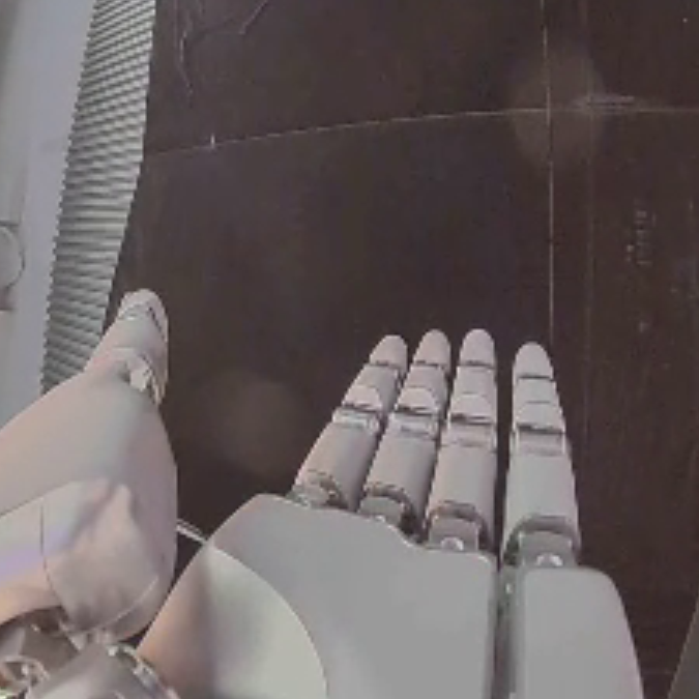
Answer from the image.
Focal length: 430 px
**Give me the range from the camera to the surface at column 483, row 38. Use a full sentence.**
From the viewpoint of this photo, the surface at column 483, row 38 is 0.668 m away.

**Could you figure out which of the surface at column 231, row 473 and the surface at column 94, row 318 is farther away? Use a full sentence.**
Checking the surface at column 231, row 473 against the surface at column 94, row 318, the farther from the camera turns out to be the surface at column 94, row 318.

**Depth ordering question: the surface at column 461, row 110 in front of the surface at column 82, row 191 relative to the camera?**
Yes.

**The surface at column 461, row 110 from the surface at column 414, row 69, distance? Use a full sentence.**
The surface at column 461, row 110 and the surface at column 414, row 69 sit about 0.109 m from each other.

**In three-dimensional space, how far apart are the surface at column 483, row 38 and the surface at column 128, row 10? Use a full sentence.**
As the crow flies, the surface at column 483, row 38 to the surface at column 128, row 10 is 1.003 m.

